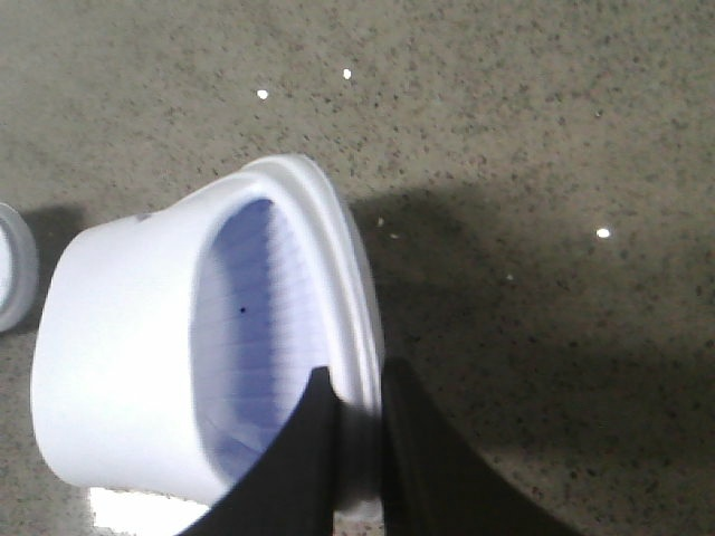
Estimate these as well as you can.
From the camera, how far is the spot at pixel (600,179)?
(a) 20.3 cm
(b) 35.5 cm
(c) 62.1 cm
(a)
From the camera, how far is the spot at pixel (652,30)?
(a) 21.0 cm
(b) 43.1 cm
(a)
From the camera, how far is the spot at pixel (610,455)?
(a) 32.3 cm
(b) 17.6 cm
(b)
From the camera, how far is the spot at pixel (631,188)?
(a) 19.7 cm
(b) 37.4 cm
(a)
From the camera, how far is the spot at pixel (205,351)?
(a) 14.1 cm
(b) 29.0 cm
(a)
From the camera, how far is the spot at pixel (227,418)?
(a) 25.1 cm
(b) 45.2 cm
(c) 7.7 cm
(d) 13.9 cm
(d)
